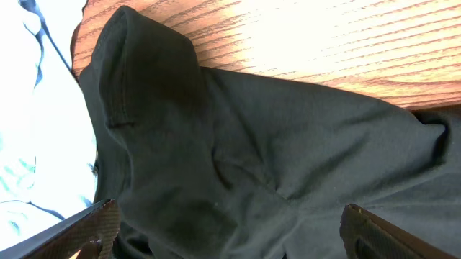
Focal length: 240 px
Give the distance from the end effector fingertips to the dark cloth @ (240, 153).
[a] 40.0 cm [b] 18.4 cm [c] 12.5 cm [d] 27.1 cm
[c]

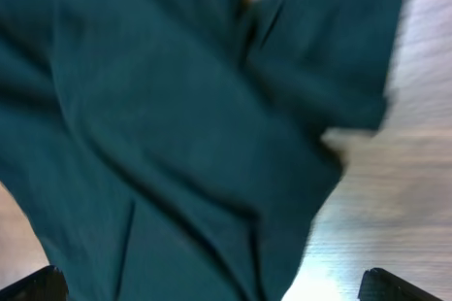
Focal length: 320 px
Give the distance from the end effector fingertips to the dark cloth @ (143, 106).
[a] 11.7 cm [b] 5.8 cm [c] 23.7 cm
[c]

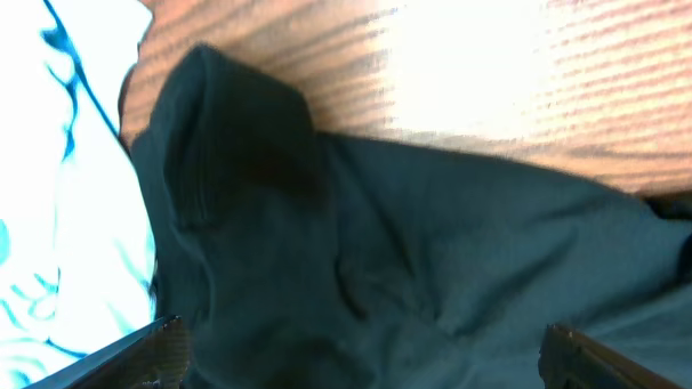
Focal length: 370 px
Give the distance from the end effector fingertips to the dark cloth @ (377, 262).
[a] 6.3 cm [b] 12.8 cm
[b]

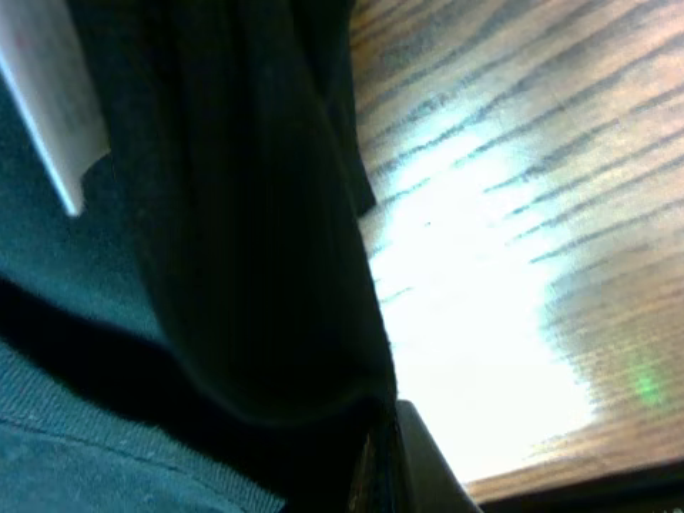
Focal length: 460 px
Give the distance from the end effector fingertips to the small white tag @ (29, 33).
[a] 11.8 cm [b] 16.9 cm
[a]

